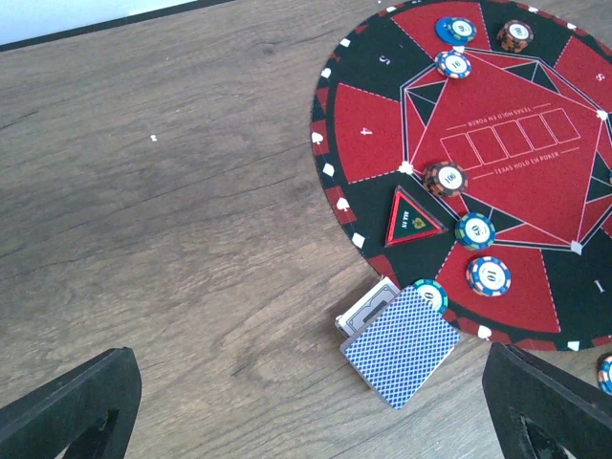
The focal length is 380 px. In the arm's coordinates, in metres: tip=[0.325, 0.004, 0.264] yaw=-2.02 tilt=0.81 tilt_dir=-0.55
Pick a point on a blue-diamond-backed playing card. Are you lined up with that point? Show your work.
Blue-diamond-backed playing card: pixel (400, 346)
Spot straight below the gripper: (282, 376)
Gap right in the picture ~ 0.097 m
Gap up in the picture ~ 0.022 m
Picture right, in the arm's axes = (cos(yaw), sin(yaw)) = (cos(-2.02), sin(-2.02)) = (-0.434, -0.901)
Picture up, in the arm's axes = (-sin(yaw), cos(yaw)) = (0.901, -0.434)
Move = gap right * picture right + gap up * picture up = 0.097 * (-0.434, -0.901) + 0.022 * (0.901, -0.434) = (-0.022, -0.097) m
New position = tip + move = (0.325, 0.004) + (-0.022, -0.097) = (0.303, -0.093) m
Length of the move = sqrt((-0.022)**2 + (-0.097)**2) = 0.099 m
Lined up (within 0.02 m)? 0.099 >= 0.02, so no
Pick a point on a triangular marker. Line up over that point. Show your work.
Triangular marker: pixel (411, 222)
Spot straight below the gripper: (282, 376)
Gap right in the picture ~ 0.131 m
Gap up in the picture ~ 0.149 m
Picture right, in the arm's axes = (cos(yaw), sin(yaw)) = (cos(-2.02), sin(-2.02)) = (-0.434, -0.901)
Picture up, in the arm's axes = (-sin(yaw), cos(yaw)) = (0.901, -0.434)
Move = gap right * picture right + gap up * picture up = 0.131 * (-0.434, -0.901) + 0.149 * (0.901, -0.434) = (0.077, -0.183) m
New position = tip + move = (0.325, 0.004) + (0.077, -0.183) = (0.402, -0.179) m
Length of the move = sqrt(0.077**2 + (-0.183)**2) = 0.199 m
Lined up to begin with (within 0.02 m)? 0.199 >= 0.02, so no
